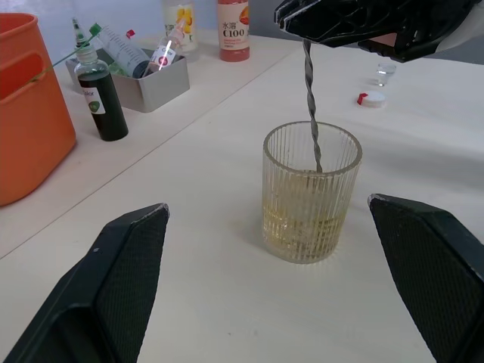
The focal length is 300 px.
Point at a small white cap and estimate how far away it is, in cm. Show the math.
Location: (370, 98)
Edge pixels: (359, 97), (385, 100)
Apparent size = √((385 − 359)² + (100 − 97)²) = 26 px
Physical size ≈ 3.8 cm
Depth = focal length × physical size / apparent size = 300 × 3.8 / 26 = 43.8 cm
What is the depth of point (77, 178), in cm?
34.4
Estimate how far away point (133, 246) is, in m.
0.07
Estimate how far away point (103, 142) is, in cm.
40.0
